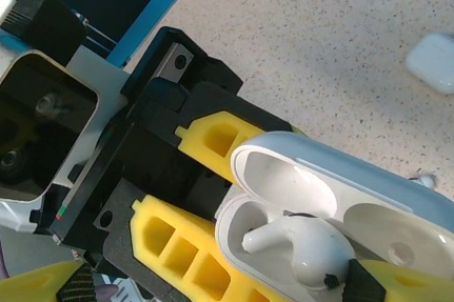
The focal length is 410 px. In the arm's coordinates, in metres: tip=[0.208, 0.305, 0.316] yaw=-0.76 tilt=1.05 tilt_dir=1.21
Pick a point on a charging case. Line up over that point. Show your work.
Charging case: pixel (396, 221)
Where the gripper would land: (259, 288)
Gap right in the picture ≈ 0.036 m
Gap up in the picture ≈ 0.011 m
Picture right, in the arm's axes = (cos(yaw), sin(yaw)) = (cos(-0.76), sin(-0.76)) = (0.725, -0.689)
Picture up, in the arm's axes = (-sin(yaw), cos(yaw)) = (0.689, 0.725)
Move = gap right * picture right + gap up * picture up = 0.036 * (0.725, -0.689) + 0.011 * (0.689, 0.725) = (0.034, -0.017) m
New position = tip + move = (0.208, 0.305) + (0.034, -0.017) = (0.242, 0.288) m
Length of the move = sqrt(0.034^2 + (-0.017)^2) = 0.038 m
Already lined up (within 0.02 m)? 0.038 >= 0.02, so no
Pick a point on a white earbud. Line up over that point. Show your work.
White earbud: pixel (323, 253)
Where the gripper would land: (259, 288)
Gap right in the picture ≈ 0.021 m
Gap up in the picture ≈ 0.006 m
Picture right, in the arm's axes = (cos(yaw), sin(yaw)) = (cos(-0.76), sin(-0.76)) = (0.725, -0.689)
Picture up, in the arm's axes = (-sin(yaw), cos(yaw)) = (0.689, 0.725)
Move = gap right * picture right + gap up * picture up = 0.021 * (0.725, -0.689) + 0.006 * (0.689, 0.725) = (0.019, -0.010) m
New position = tip + move = (0.208, 0.305) + (0.019, -0.010) = (0.227, 0.295) m
Length of the move = sqrt(0.019^2 + (-0.010)^2) = 0.021 m
Already lined up (within 0.02 m)? 0.021 >= 0.02, so no
